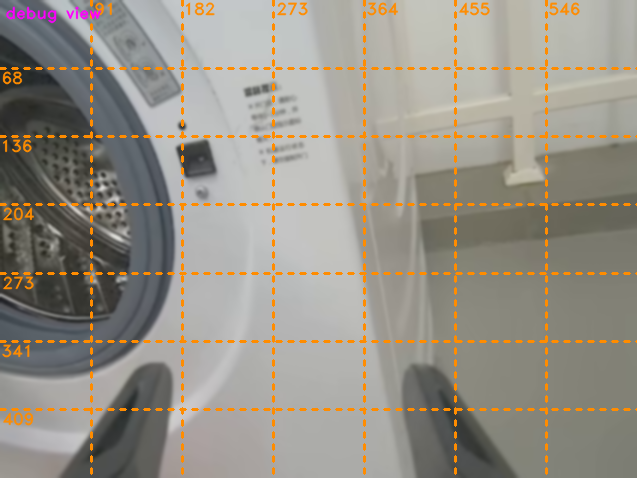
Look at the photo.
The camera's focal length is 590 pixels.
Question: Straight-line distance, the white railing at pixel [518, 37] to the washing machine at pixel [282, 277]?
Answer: I get 77.0 cm.

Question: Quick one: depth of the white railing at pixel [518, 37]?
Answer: 97.6 cm.

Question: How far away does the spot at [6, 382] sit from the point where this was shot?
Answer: Roughly 48.9 cm from the viewpoint.

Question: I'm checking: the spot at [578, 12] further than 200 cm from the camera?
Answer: No

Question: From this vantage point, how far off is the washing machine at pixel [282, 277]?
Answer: I'd estimate 37.1 cm.

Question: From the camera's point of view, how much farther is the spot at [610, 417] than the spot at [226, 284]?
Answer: I'd say 27.6 cm.

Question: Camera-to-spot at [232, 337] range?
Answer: It's about 41.0 cm away.

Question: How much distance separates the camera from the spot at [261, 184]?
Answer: Looks like 34.6 cm.

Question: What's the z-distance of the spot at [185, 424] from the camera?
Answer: I'd say 44.6 cm.

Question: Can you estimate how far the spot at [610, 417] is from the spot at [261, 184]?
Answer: About 54.7 cm.

